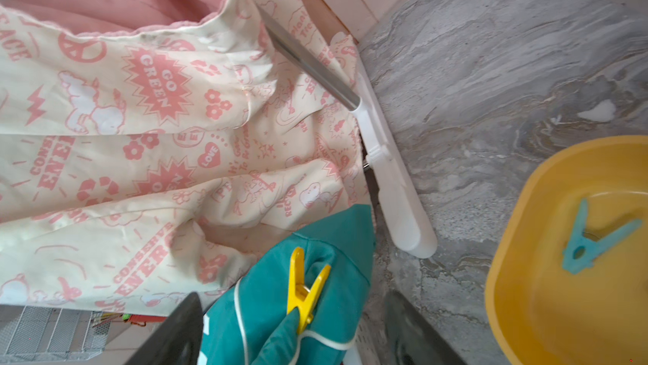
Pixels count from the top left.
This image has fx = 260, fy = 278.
[request] A tray lid slides in from the camera's right side. Which is hidden first: the yellow clothespin @ (305, 289) or the teal clothespin @ (588, 249)?
[reply] The teal clothespin
[request] If the teal clothespin @ (588, 249) is dragged toward the yellow clothespin @ (305, 289), which side of the teal clothespin @ (588, 249) trails, right or left?
[reply] Right
